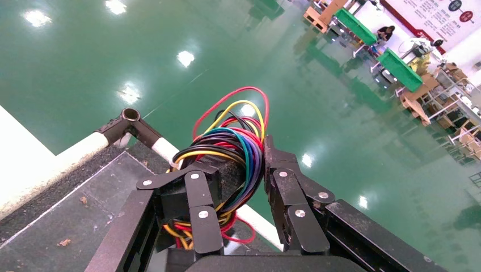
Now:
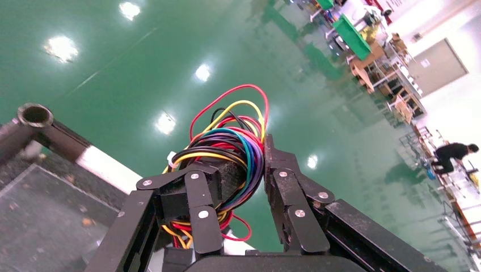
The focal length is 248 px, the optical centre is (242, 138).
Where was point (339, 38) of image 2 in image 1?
[386, 71]
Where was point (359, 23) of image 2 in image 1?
[407, 55]
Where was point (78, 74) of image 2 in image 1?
[144, 108]
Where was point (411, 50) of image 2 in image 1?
[472, 79]
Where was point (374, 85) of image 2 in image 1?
[430, 117]
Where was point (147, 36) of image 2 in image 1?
[200, 77]
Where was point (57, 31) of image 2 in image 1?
[131, 75]
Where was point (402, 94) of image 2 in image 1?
[467, 127]
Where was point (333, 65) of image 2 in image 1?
[381, 98]
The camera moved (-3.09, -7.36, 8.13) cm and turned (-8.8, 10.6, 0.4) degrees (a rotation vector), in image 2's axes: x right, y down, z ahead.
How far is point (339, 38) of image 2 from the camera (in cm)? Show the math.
Same point in image 1: (386, 71)
Lens distortion: small
Corrected for the turn = (386, 71) rotated by (8.8, -10.6, -0.4) degrees = (335, 35)
Shift in x = 335 − 339 = -4 px, too small to triangulate
Estimated depth ≈ 519.0 cm
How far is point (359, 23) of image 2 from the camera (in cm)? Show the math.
Same point in image 1: (407, 55)
Lens distortion: small
Corrected for the turn = (407, 55) rotated by (8.8, -10.6, -0.4) degrees = (355, 20)
Shift in x = 355 − 359 = -4 px, too small to triangulate
Estimated depth ≈ 516.8 cm
